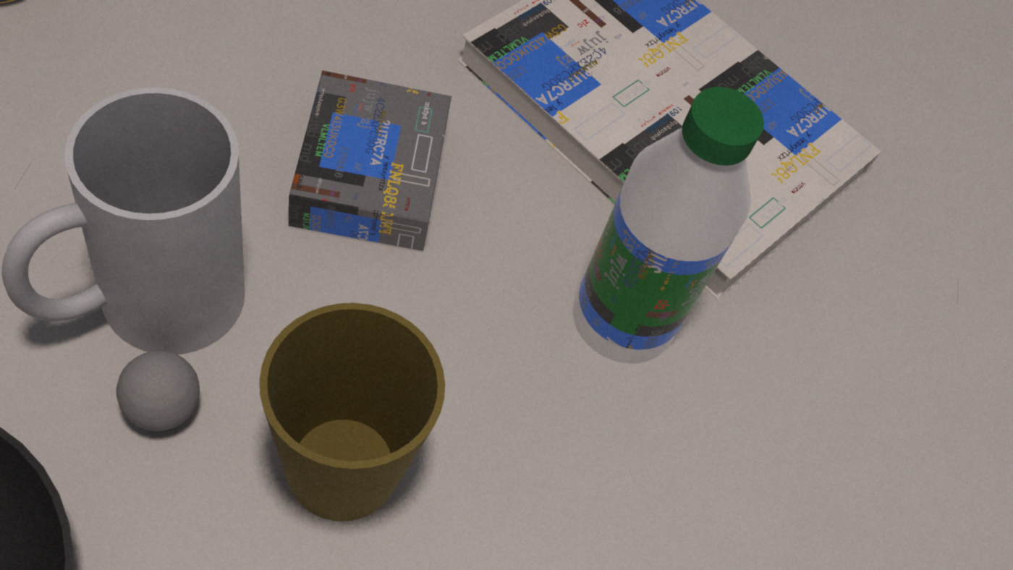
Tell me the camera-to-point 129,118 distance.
18.9 inches.
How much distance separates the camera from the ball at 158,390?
19.2 inches.
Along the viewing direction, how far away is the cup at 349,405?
20.4 inches.
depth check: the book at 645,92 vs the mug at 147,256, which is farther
The book.
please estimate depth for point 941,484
22.4 inches.
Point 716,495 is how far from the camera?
21.4 inches.
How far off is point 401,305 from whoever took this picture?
22.4 inches.
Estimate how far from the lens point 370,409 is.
20.3 inches.
